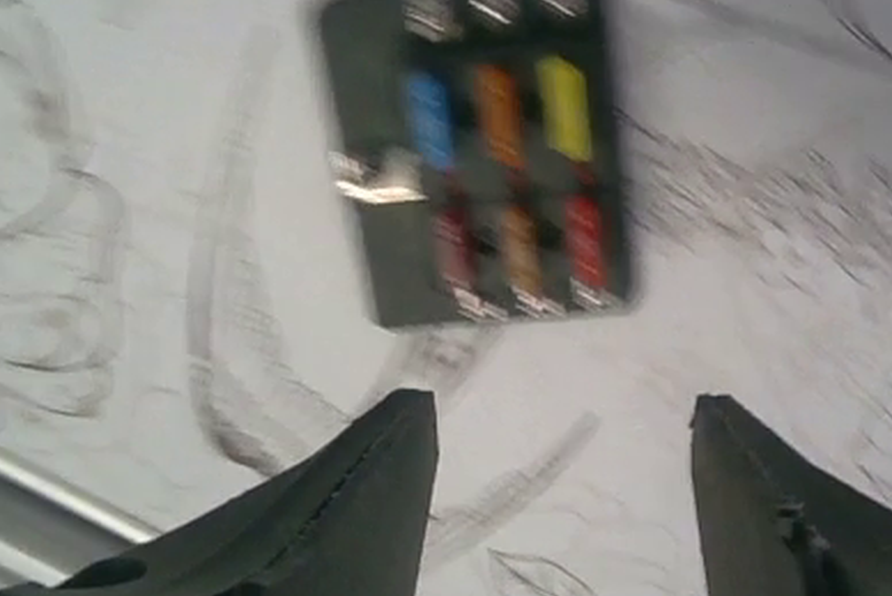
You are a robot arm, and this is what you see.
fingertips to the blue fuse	10 cm
